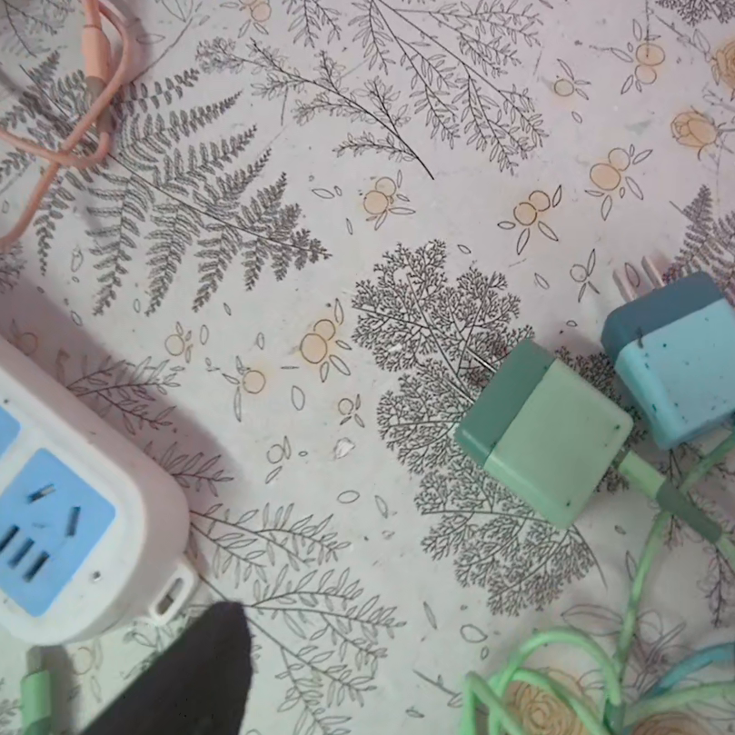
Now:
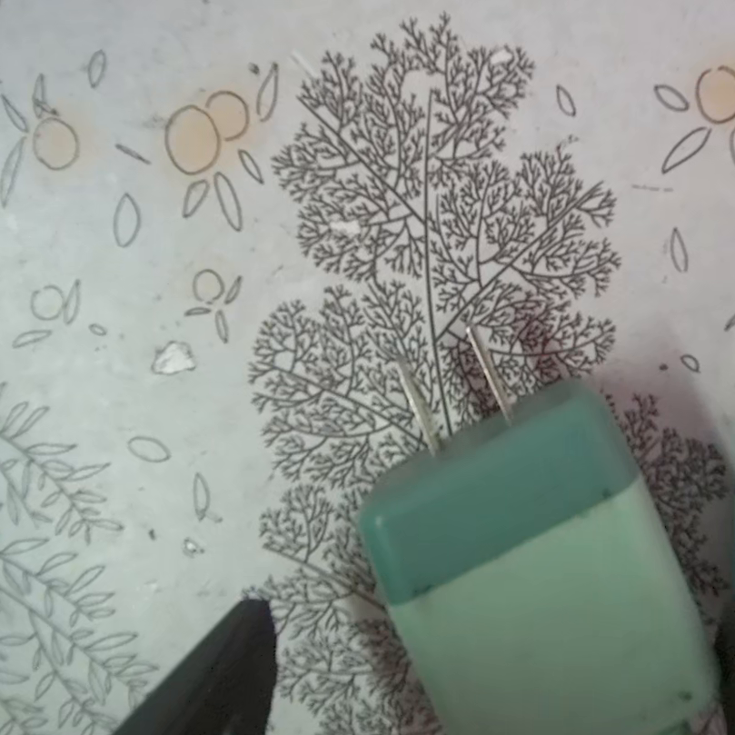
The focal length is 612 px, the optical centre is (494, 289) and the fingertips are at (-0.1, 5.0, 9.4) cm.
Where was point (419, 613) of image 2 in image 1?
[497, 456]
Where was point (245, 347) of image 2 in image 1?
[373, 424]
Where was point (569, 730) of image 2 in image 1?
[579, 468]
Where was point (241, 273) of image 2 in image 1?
[358, 392]
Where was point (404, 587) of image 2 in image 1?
[485, 449]
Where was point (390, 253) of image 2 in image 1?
[419, 348]
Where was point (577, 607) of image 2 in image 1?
[557, 416]
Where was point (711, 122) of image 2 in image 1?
[527, 225]
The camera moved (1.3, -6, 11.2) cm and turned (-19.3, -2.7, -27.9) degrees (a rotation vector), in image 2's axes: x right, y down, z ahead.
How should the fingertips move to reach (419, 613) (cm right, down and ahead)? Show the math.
In image 1: (497, 456)
Lens distortion: small
Without the rotation = (497, 456) rotated by (19.3, 2.7, 27.9) degrees = (497, 243)
Shift in y = 243 - 613 = -370 px
Pixels from centre = 243 - 289 = -46 px
Depth = (focal length × move down - pixels from centre × move ahead) / shift = (612 × (-6) - (-46) × 11.2) / (-370) = (-3672 - (-515.2)) / (-370) = -3156.8 / (-370) = 8.5 cm
Right of the camera ≈ -1.0 cm
Down from the camera ≈ 4.2 cm
Offset = (right, down, depth) - fingertips = (-1.0, 4.2, 8.5) - (-0.1, 5.0, 9.4) = (-0.9, -0.8, -0.9) cm
Between the fingers? maybe
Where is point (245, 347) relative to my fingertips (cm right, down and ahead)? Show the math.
In image 1: (373, 424)
Lens distortion: small
Without the rotation = (373, 424) rotated by (19.3, 2.7, 27.9) degrees = (403, 158)
Shift in y = 158 - 347 = -189 px
Pixels from centre = 158 - 289 = -131 px
Depth = (focal length × move down - pixels from centre × move ahead) / shift = (612 × (-6) - (-131) × 11.2) / (-189) = (-3672 - (-1467.2)) / (-189) = -2204.8 / (-189) = 11.7 cm
Right of the camera = (x - centre x) × depth / focal length = (245 - 494) × 11.7 / 612 = -4.8 cm
Down from the camera = (y - centre y) × depth / focal length = (347 - 289) × 11.7 / 612 = 1.1 cm
Offset = (right, down, depth) - fingertips = (-4.8, 1.1, 11.7) - (-0.1, 5.0, 9.4) = (-4.7, -3.9, 2.3) cm
Between the fingers? no
